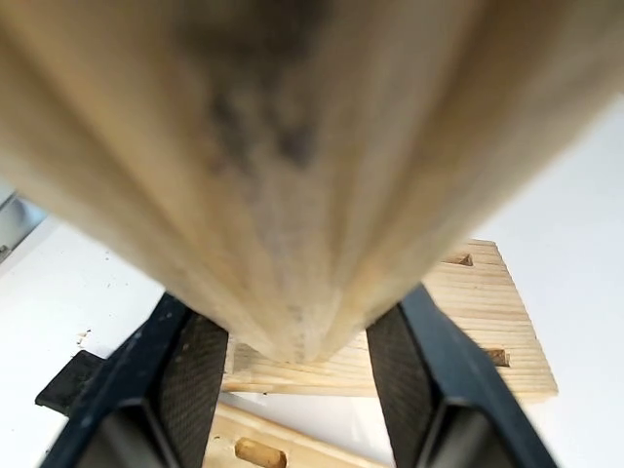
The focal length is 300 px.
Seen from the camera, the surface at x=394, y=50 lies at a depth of 3 centimeters.
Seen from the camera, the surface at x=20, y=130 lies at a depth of 4 centimeters.
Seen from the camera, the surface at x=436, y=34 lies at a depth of 3 centimeters.
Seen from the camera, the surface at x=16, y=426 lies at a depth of 16 centimeters.
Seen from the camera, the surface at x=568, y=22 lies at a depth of 3 centimeters.
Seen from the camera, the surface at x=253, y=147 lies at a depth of 4 centimeters.
